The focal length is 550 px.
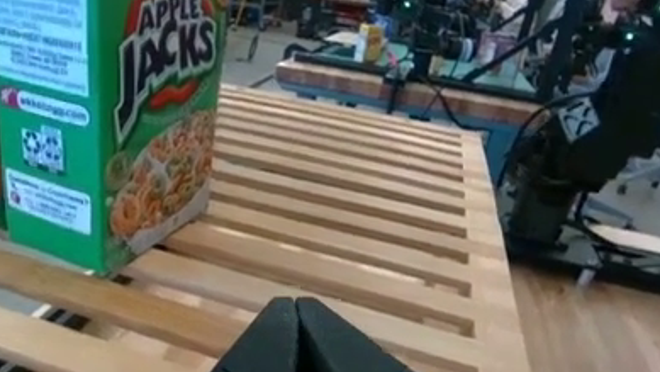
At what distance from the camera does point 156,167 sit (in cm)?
18.5

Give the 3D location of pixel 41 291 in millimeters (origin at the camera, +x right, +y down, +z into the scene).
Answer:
(-89, 32, 158)

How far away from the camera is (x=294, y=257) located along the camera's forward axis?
0.677 feet

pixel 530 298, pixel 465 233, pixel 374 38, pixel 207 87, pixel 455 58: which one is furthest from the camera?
pixel 374 38

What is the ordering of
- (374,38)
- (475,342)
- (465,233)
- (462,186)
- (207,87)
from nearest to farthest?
(475,342), (207,87), (465,233), (462,186), (374,38)

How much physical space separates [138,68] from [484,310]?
0.14 m

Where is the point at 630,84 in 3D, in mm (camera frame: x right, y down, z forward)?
(266, -90, 542)

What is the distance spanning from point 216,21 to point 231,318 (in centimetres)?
10.8

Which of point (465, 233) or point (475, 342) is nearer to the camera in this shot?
point (475, 342)

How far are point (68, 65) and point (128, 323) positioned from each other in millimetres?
76

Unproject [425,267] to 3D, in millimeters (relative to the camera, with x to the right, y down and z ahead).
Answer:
(37, 32, 222)

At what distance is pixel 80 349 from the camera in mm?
139

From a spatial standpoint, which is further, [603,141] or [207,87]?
[603,141]

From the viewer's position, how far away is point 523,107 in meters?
1.54

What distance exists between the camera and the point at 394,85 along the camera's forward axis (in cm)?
159.3

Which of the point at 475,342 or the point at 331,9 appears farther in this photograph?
the point at 331,9

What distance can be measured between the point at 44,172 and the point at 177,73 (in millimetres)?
55

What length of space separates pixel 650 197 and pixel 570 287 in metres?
3.30

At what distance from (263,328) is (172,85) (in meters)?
0.12

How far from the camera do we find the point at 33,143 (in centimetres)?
16.2

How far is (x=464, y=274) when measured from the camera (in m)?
0.22

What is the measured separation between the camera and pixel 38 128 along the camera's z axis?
0.16 m

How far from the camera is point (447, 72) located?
1.70m
